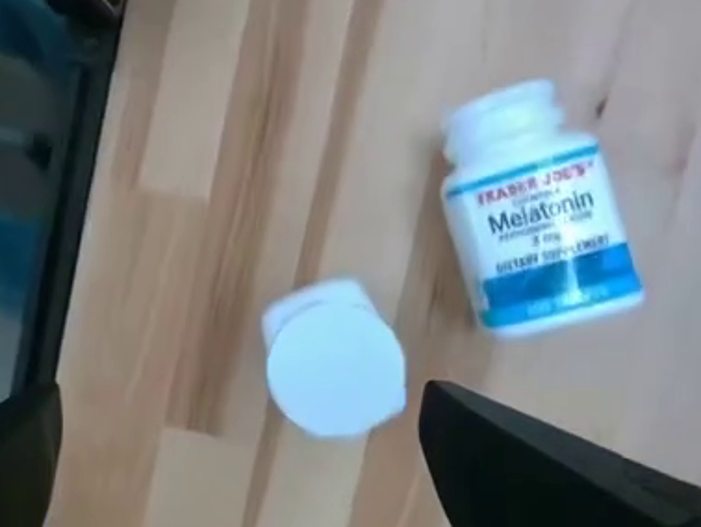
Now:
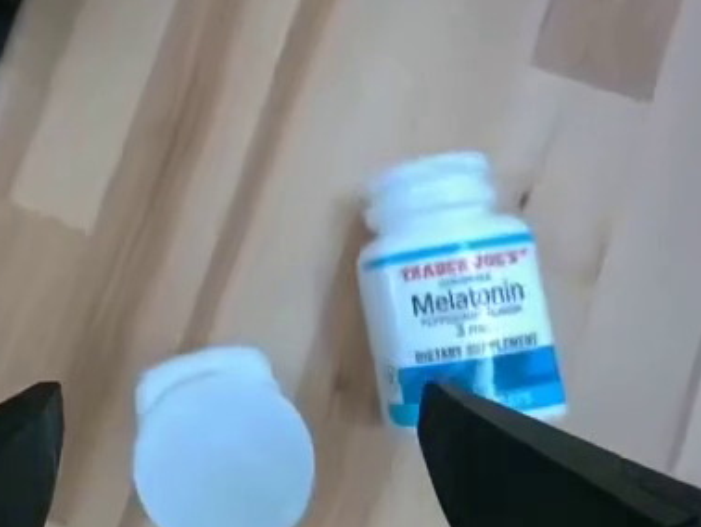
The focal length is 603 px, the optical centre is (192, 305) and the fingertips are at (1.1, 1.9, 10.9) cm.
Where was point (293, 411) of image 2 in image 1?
[385, 324]
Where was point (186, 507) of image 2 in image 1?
[312, 401]
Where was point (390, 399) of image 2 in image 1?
[479, 306]
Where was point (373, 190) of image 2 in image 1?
[448, 128]
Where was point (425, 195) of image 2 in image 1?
[495, 127]
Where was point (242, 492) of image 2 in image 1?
[353, 388]
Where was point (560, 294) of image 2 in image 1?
[640, 190]
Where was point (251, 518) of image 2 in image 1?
[361, 406]
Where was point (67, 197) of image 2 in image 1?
[185, 174]
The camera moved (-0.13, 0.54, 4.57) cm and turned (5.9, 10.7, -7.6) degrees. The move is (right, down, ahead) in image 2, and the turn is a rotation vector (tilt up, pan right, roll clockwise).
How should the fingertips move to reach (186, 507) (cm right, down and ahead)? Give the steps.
Same point in image 1: (312, 401)
Lens distortion: small
With the camera's turn undone = (312, 401) rotated by (-5.9, -10.7, 7.6) degrees = (182, 471)
Shift in y = 471 - 507 = -36 px
Pixels from centre = 471 - 305 = 166 px
Depth = (focal length * move down - pixels from centre * move ahead) / shift = (603 * 0.54 - 166 * 4.57) / (-36) = (325.62 - 758.62) / (-36) = -433 / (-36) = 12.0 cm
Right of the camera = (x - centre x) * depth / focal length = (186 - 192) * 12.0 / 603 = -0.1 cm
Down from the camera = (y - centre y) * depth / focal length = (507 - 305) * 12.0 / 603 = 4.0 cm
Offset = (right, down, depth) - fingertips = (-0.1, 4.0, 12.0) - (1.1, 1.9, 10.9) = (-1.2, 2.1, 1.1) cm
Between the fingers? no
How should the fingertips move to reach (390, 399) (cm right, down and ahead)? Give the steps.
Same point in image 1: (479, 306)
Lens distortion: small
With the camera's turn undone = (479, 306) rotated by (-5.9, -10.7, 7.6) degrees = (346, 395)
Shift in x = 346 - 390 = -44 px
Pixels from centre = 346 - 192 = 154 px
Depth = (focal length * move right - pixels from centre * move ahead) / shift = (603 * (-0.13) - 154 * 4.57) / (-44) = (-78.39 - 703.78) / (-44) = -782.17 / (-44) = 17.8 cm
Right of the camera = (x - centre x) * depth / focal length = (390 - 192) * 17.8 / 603 = 5.8 cm
Down from the camera = (y - centre y) * depth / focal length = (399 - 305) * 17.8 / 603 = 2.8 cm
Offset = (right, down, depth) - fingertips = (5.8, 2.8, 17.8) - (1.1, 1.9, 10.9) = (4.7, 0.9, 6.9) cm
Between the fingers? no
